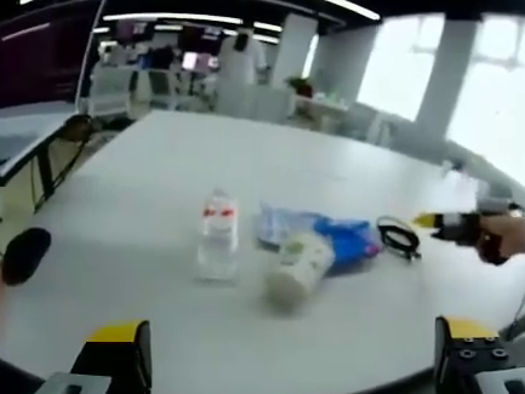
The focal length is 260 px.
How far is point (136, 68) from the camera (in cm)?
264.2
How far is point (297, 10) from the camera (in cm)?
433.5
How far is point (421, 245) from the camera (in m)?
0.52
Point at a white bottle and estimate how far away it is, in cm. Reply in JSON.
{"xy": [216, 266], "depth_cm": 32.8}
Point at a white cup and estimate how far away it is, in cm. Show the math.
Location: (304, 260)
Edges: (282, 303), (316, 234)
Size in pixels = √((316 - 282)² + (303 - 234)²) = 77 px
True size ≈ 9.8 cm
Depth = focal length × true size / size in pixels = 260 × 9.8 / 77 = 33.1 cm
